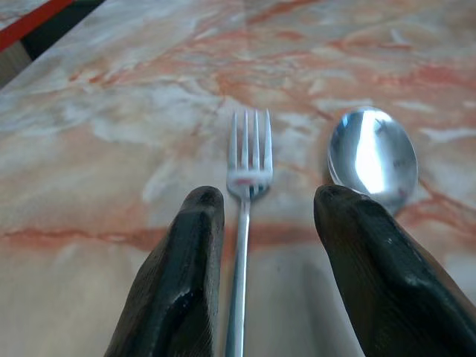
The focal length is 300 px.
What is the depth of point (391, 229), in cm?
6.7
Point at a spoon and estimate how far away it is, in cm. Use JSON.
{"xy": [371, 156], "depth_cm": 12.4}
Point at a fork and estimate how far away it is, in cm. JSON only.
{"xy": [249, 178], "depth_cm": 14.4}
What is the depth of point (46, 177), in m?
0.163
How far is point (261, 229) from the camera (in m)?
0.126
